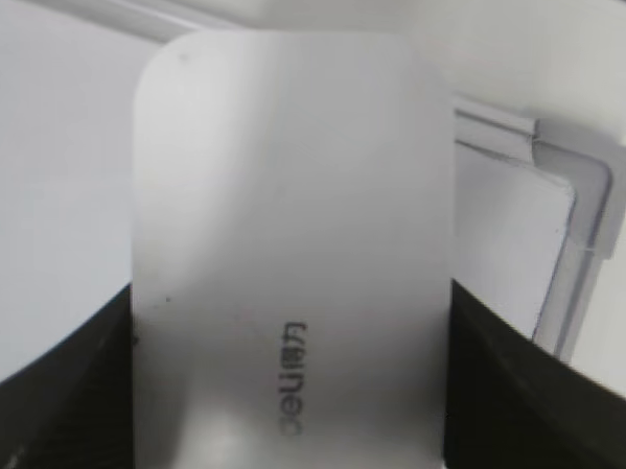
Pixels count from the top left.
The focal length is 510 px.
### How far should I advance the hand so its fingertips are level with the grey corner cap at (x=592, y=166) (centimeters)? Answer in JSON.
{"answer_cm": 10.9}

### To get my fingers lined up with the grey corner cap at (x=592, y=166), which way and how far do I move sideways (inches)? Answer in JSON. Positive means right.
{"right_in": 5.3}

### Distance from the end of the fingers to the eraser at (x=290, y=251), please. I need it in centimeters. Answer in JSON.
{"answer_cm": 3.2}

